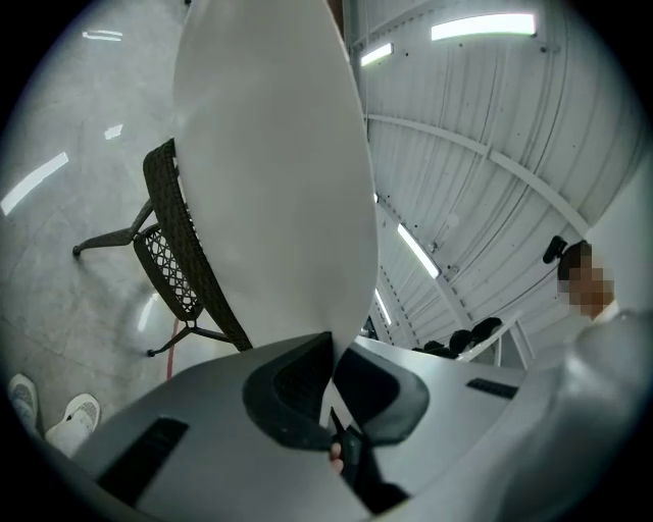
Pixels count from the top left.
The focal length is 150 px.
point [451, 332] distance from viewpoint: 239cm
